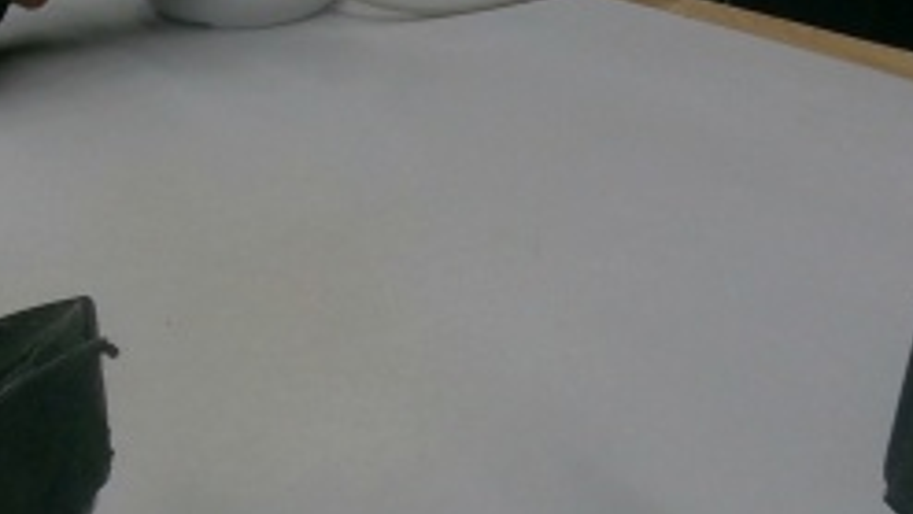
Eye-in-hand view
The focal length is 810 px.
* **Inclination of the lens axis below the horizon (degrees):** 36
